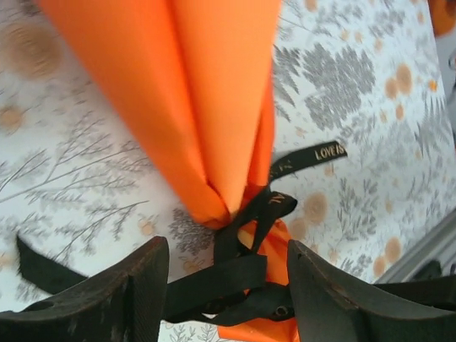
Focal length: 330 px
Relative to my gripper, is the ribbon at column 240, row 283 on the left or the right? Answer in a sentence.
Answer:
For the ribbon at column 240, row 283, it's right.
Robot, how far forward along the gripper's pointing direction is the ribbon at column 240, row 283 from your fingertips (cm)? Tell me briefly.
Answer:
Around 3.0 cm forward.
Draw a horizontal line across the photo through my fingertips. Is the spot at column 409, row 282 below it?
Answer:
Yes.
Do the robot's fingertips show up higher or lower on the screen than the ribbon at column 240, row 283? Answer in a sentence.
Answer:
The robot's fingertips are higher in the photo.
